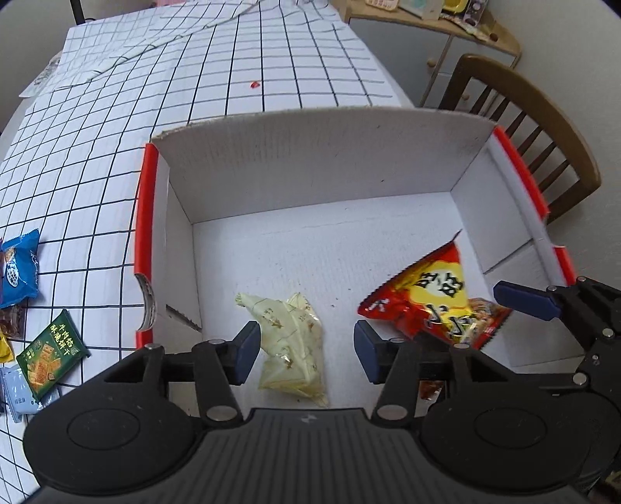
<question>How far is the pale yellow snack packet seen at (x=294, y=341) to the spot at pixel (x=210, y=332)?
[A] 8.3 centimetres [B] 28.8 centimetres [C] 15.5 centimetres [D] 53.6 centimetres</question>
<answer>[A]</answer>
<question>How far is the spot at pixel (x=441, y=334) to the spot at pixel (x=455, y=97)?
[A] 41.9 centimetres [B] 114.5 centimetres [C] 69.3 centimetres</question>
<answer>[C]</answer>
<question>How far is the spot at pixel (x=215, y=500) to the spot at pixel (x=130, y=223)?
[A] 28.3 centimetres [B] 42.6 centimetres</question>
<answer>[A]</answer>
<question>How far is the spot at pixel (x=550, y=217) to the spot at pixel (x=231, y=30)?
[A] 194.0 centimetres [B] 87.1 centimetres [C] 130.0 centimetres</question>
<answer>[B]</answer>
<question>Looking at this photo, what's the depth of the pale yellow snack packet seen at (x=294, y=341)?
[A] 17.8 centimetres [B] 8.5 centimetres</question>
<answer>[A]</answer>
